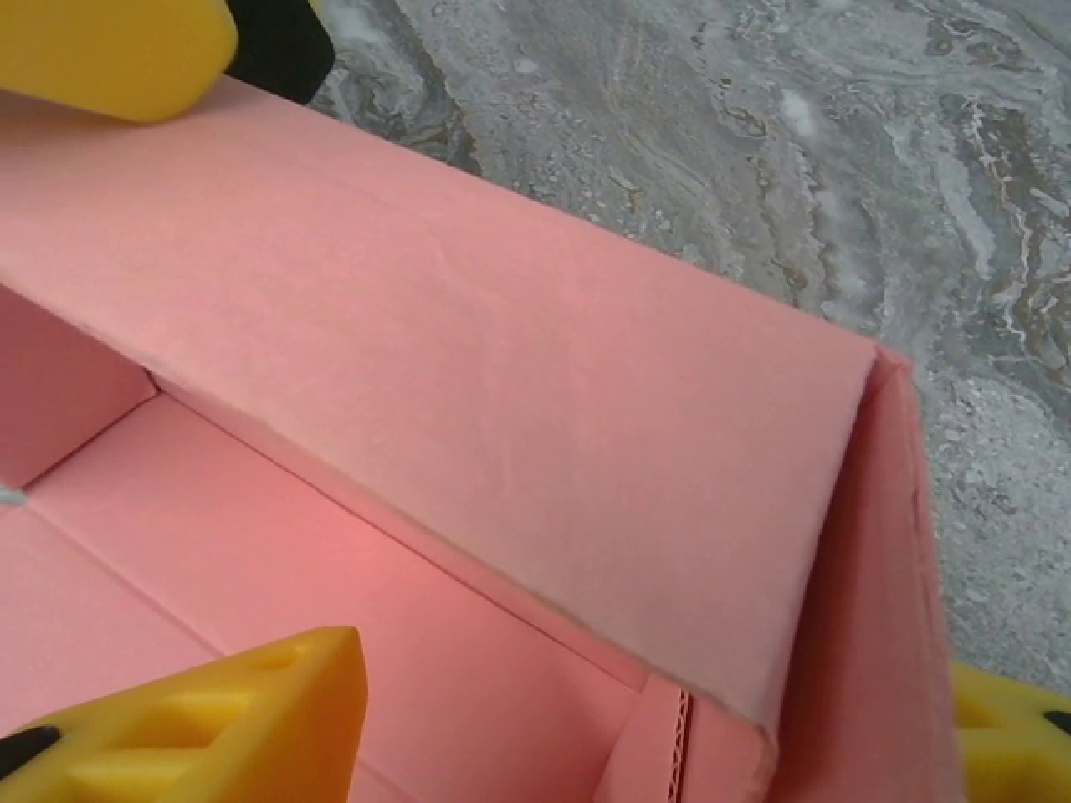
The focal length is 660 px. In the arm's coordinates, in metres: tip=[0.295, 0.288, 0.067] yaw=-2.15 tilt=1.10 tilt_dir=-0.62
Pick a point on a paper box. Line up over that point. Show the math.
Paper box: at (502, 419)
Where the gripper would land: (545, 649)
Offset right in the picture ≈ -0.007 m
Offset up in the picture ≈ 0.006 m
Picture right, in the arm's axes = (cos(yaw), sin(yaw)) = (cos(-2.15), sin(-2.15)) = (-0.547, -0.837)
Picture up, in the arm's axes = (-sin(yaw), cos(yaw)) = (0.837, -0.547)
Move = offset right × picture right + offset up × picture up = -0.007 × (-0.547, -0.837) + 0.006 × (0.837, -0.547) = (0.009, 0.003) m
Goal = tip + move = (0.295, 0.288) + (0.009, 0.003) = (0.304, 0.291) m
Length of the move = √(0.009² + 0.003²) = 0.009 m
Lined up before moving (within 0.02 m)? 0.009 < 0.02, so yes
